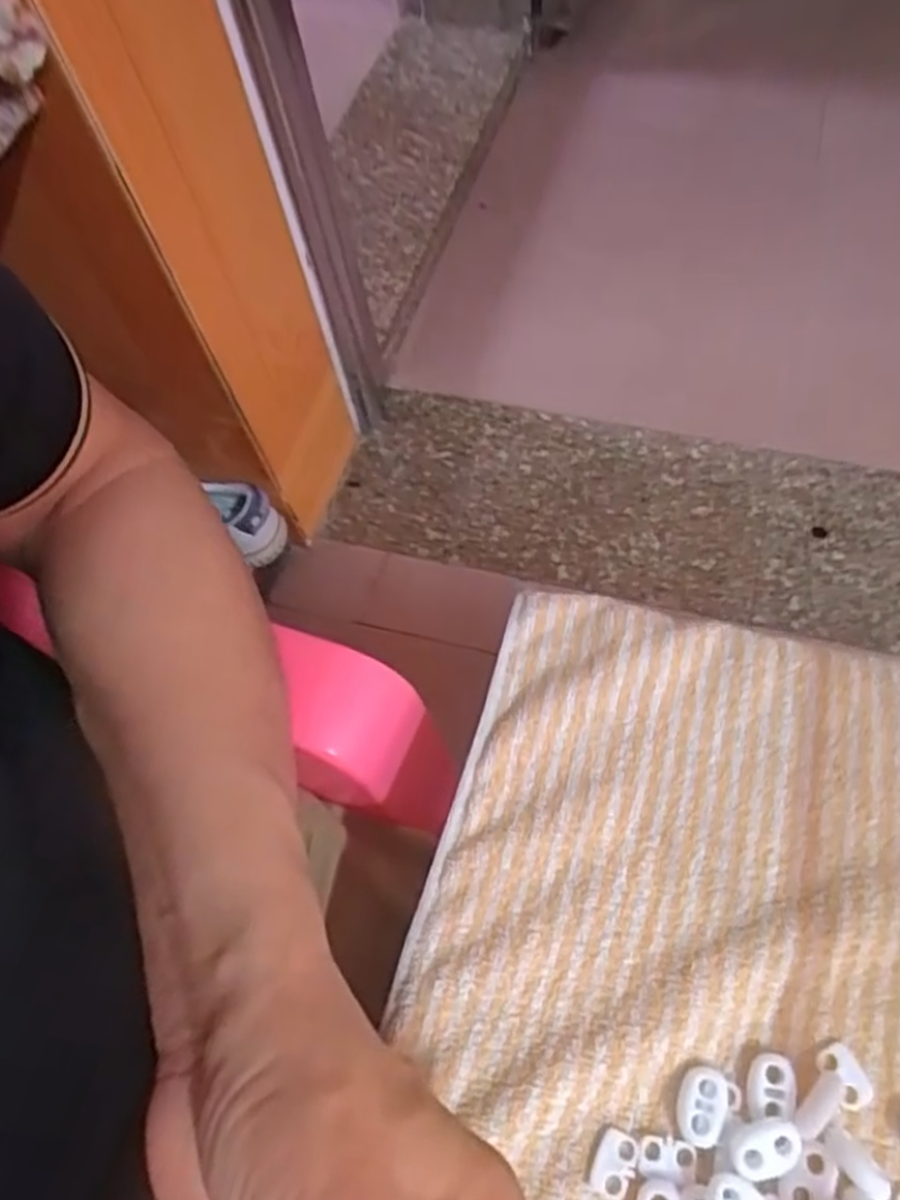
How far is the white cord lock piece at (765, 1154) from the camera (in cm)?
25.3
